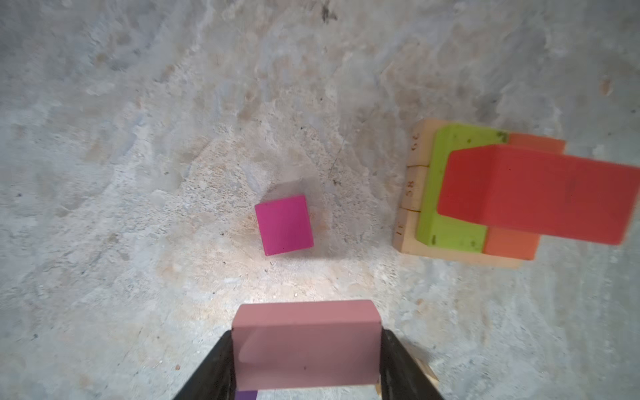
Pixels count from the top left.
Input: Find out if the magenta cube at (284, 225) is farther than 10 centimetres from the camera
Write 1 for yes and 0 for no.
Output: 1
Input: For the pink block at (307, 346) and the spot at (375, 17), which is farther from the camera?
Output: The spot at (375, 17), it's more distant.
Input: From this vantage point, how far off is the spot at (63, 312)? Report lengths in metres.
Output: About 0.154 metres from the camera.
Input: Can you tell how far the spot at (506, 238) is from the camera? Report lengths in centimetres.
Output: Around 12.0 centimetres.
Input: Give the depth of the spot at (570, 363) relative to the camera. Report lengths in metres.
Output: About 0.164 metres from the camera.
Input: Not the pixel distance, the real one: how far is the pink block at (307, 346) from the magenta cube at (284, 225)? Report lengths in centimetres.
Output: 6.2 centimetres or so.
